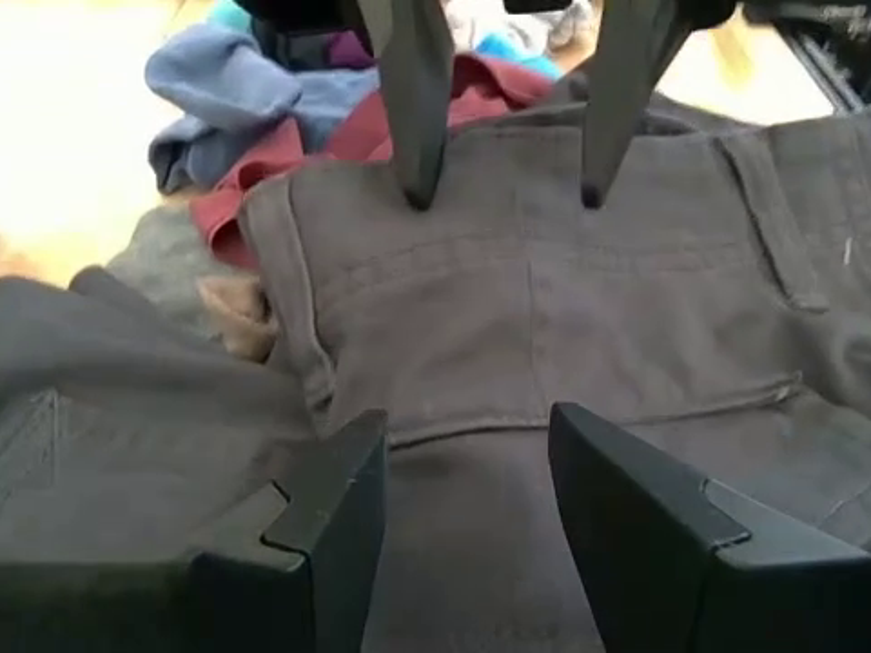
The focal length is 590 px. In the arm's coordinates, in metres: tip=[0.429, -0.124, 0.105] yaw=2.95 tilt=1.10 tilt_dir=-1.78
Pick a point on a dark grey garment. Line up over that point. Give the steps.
Dark grey garment: at (753, 309)
Going straight down, the gripper lands at: (468, 480)
Offset right in the picture: about 0.094 m
Offset up in the picture: about 0.069 m
Picture right, in the arm's axes = (cos(yaw), sin(yaw)) = (cos(2.95), sin(2.95)) = (-0.982, 0.190)
Picture up, in the arm's axes = (-sin(yaw), cos(yaw)) = (-0.190, -0.982)
Move = offset right * picture right + offset up * picture up = 0.094 * (-0.982, 0.190) + 0.069 * (-0.190, -0.982) = (-0.105, -0.050) m
New position = tip + move = (0.429, -0.124) + (-0.105, -0.050) = (0.324, -0.174) m
Length of the move = sqrt((-0.105)^2 + (-0.050)^2) = 0.116 m
Lined up to begin with (within 0.02 m)? 0.116 >= 0.02, so no
